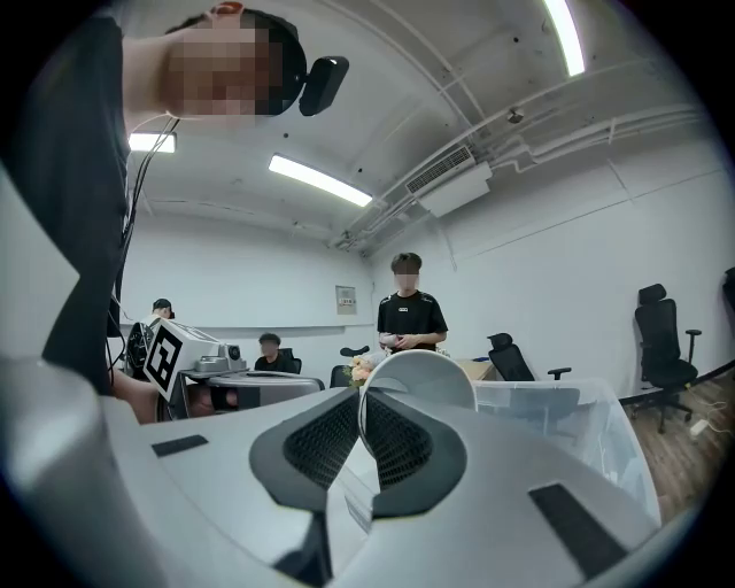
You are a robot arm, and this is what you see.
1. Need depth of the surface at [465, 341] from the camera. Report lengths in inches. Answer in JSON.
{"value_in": 87.6}
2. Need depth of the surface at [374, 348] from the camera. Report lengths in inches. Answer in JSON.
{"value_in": 139.8}
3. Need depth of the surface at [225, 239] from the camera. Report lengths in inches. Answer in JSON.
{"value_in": 81.3}
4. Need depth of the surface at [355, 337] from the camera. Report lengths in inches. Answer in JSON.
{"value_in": 129.8}
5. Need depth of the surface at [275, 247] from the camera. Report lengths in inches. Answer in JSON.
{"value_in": 101.1}
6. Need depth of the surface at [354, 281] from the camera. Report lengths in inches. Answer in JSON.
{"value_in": 139.6}
